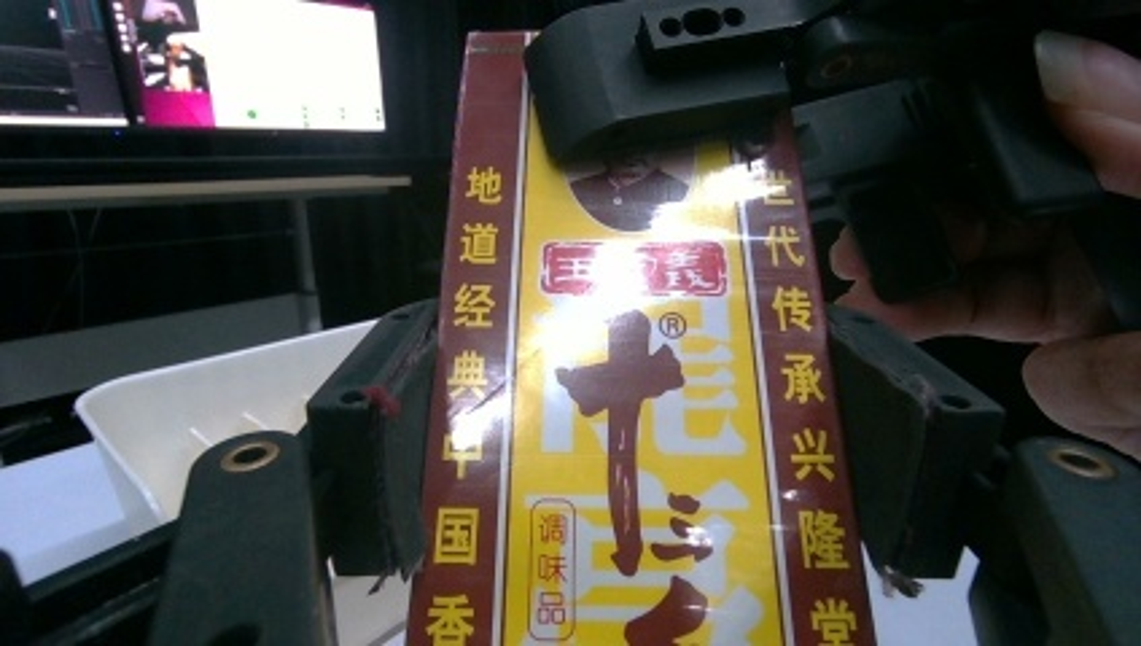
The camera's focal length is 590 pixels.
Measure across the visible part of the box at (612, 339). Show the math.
Real size ~ 5.2 cm
Edge pixels: (439, 339), (824, 339)
Size in pixels = 824 - 439 = 385 px
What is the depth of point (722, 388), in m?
0.076
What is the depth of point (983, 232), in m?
0.136
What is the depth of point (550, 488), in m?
0.072
